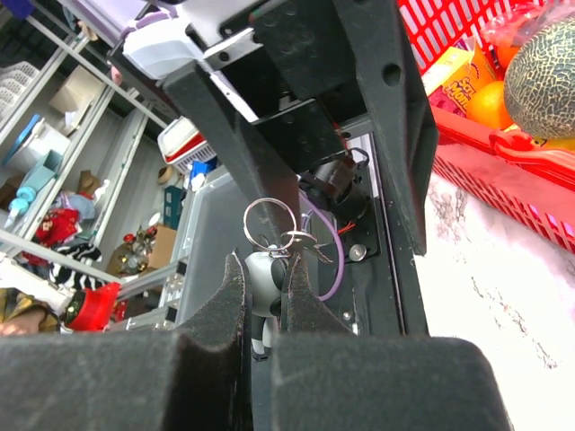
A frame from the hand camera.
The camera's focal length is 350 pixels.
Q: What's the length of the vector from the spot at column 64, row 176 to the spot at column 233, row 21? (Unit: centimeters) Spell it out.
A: two hundred fourteen centimetres
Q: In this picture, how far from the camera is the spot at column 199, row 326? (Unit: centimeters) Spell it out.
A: eight centimetres
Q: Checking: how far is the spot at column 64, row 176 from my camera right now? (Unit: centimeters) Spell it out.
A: one hundred ninety-two centimetres
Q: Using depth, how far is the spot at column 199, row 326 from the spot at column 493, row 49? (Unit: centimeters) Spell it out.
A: fifty-five centimetres
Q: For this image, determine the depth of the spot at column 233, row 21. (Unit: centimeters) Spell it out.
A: sixteen centimetres
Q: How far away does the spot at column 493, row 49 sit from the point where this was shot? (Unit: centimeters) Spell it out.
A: forty-seven centimetres
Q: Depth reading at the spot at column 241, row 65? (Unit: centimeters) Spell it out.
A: eighteen centimetres
